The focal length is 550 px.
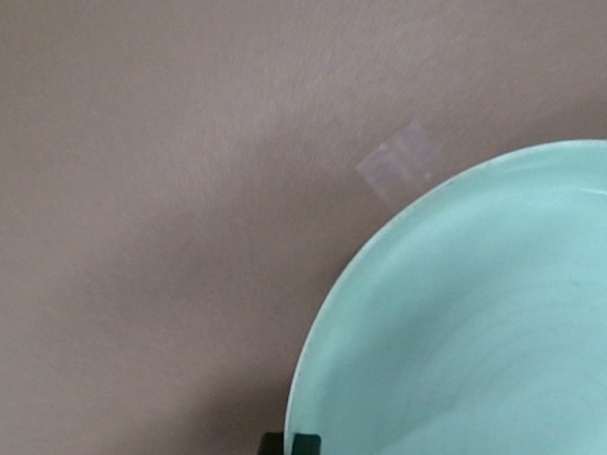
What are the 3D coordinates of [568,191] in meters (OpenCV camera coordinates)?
(0.078, -0.011, 0.159)

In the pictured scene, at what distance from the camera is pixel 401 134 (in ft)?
0.55

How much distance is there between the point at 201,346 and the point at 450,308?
0.268ft

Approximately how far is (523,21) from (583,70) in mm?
24

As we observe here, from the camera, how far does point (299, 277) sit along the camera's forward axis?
175mm

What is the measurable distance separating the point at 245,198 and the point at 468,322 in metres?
0.08

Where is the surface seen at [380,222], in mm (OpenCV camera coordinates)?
(24, -1, 172)

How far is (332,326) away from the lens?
0.16m

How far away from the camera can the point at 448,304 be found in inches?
6.48

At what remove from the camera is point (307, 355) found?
155 millimetres

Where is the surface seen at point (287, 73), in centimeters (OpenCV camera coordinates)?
(-0.5, -4.7, 16.9)

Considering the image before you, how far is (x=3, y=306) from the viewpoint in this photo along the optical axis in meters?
0.18

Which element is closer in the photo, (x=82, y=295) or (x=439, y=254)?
(x=439, y=254)

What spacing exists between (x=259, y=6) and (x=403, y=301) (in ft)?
0.32

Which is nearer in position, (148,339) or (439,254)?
(439,254)

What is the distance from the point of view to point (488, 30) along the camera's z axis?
0.539 ft

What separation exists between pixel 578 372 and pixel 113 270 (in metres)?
0.15

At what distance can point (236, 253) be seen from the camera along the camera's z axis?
6.92 inches

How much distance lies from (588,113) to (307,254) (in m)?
0.10

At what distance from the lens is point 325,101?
0.555ft
